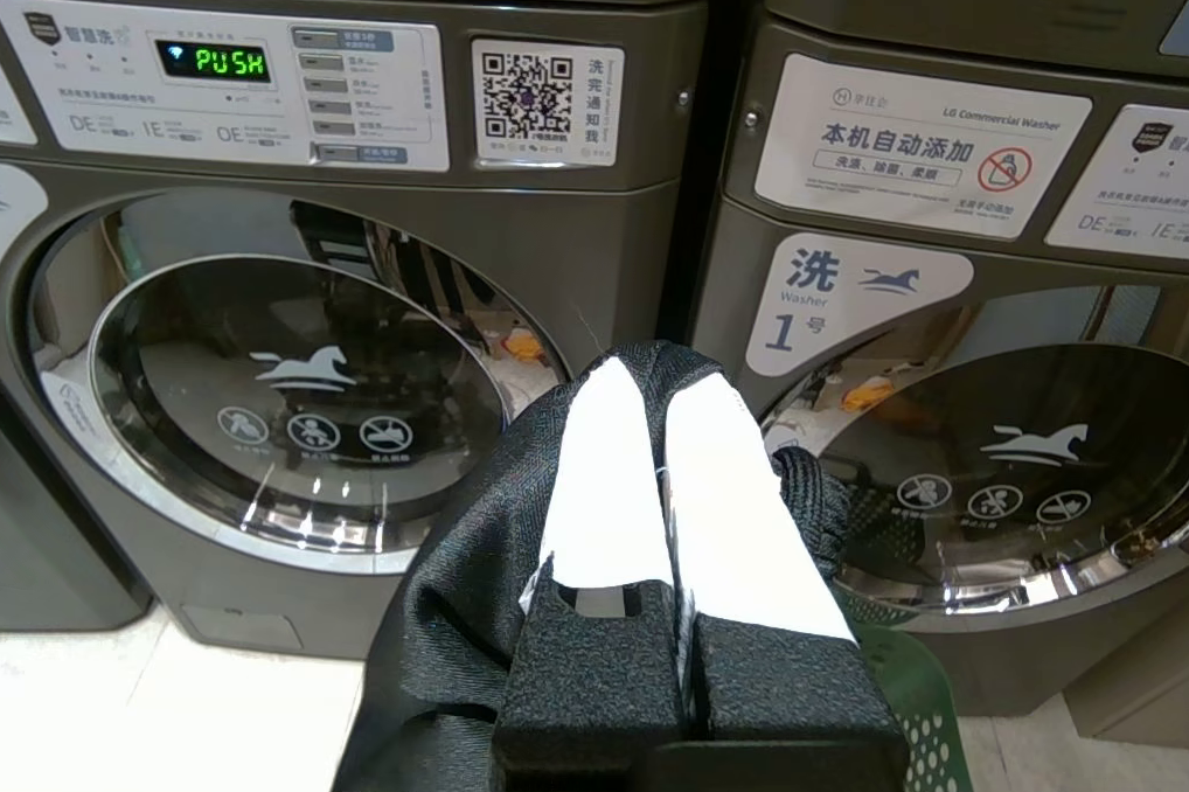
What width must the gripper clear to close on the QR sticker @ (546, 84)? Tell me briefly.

The width of the QR sticker @ (546, 84) is 9.8 cm.

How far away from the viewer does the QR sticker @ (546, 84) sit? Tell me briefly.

Relative to the camera, the QR sticker @ (546, 84) sits at a depth of 51.4 cm.

